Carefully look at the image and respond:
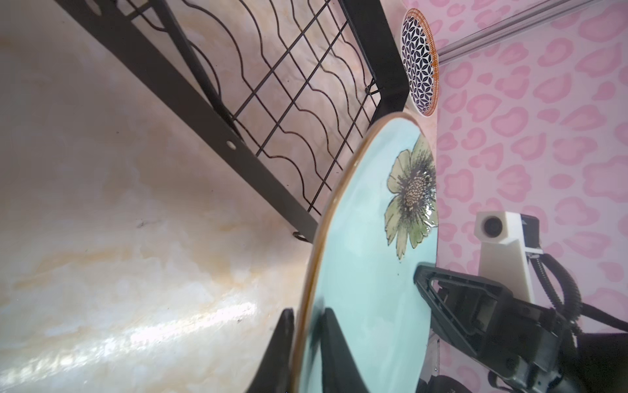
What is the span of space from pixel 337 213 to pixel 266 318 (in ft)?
0.718

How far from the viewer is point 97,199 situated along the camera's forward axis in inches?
6.14

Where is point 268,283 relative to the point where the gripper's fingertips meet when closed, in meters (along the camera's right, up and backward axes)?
(-0.044, -0.044, -0.156)

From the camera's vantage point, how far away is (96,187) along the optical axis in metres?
0.155

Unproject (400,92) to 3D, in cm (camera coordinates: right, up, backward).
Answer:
(15.1, 15.6, -35.2)

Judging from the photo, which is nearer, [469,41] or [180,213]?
[180,213]

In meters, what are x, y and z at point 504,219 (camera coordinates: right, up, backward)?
(0.199, -0.022, -0.220)

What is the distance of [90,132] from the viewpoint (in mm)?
153

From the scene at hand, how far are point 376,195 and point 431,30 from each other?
70.9 centimetres

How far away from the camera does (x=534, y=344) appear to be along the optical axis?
0.172 m

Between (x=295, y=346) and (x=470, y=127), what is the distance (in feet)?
2.519

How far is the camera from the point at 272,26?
240 millimetres

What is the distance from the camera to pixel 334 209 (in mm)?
76

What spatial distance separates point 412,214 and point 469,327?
0.372 feet

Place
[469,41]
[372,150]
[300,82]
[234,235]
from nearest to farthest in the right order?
[372,150]
[234,235]
[300,82]
[469,41]

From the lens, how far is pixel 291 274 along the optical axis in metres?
0.274

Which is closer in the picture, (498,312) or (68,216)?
(68,216)

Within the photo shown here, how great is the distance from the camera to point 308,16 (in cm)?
27.9

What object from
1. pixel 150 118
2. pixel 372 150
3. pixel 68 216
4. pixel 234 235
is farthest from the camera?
pixel 234 235

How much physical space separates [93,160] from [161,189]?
0.147 ft

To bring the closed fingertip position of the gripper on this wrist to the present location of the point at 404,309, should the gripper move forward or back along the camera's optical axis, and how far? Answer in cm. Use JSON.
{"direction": "forward", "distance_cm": 8.1}

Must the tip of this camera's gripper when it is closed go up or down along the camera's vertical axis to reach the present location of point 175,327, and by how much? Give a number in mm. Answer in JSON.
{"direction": "down", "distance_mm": 55}

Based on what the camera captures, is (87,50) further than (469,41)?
No

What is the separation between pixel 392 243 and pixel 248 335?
18.3cm

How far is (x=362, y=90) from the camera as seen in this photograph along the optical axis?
1.206 ft

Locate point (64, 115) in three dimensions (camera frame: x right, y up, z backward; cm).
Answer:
(-16.0, 5.0, -14.5)

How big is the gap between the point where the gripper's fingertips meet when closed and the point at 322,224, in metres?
0.046
